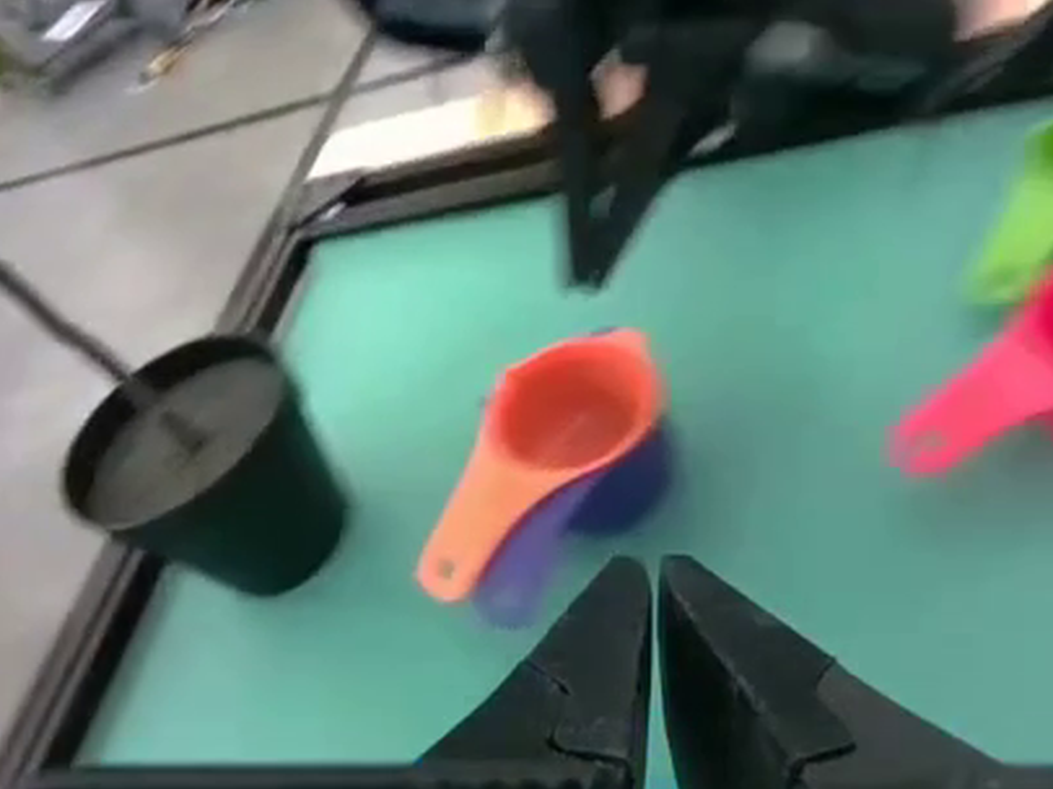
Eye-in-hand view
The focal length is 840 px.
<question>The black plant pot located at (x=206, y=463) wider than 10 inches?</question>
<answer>No.</answer>
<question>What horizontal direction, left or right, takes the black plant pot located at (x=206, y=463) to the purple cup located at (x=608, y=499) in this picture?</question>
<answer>Right.</answer>
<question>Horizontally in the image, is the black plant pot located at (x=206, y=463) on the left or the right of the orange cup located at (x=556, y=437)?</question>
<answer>Left.</answer>
